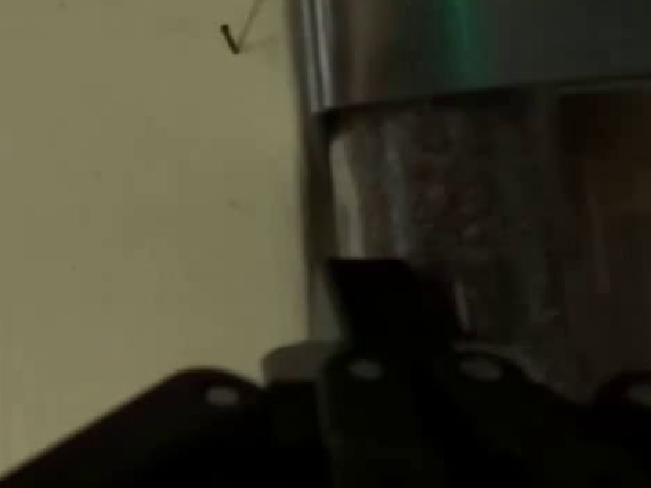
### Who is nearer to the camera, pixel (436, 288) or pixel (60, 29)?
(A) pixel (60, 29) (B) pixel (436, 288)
B

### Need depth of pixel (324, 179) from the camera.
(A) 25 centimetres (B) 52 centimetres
A

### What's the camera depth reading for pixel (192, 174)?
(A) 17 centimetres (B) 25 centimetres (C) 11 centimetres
B

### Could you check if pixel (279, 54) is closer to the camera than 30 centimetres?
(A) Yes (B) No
A

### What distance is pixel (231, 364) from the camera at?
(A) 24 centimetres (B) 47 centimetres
A

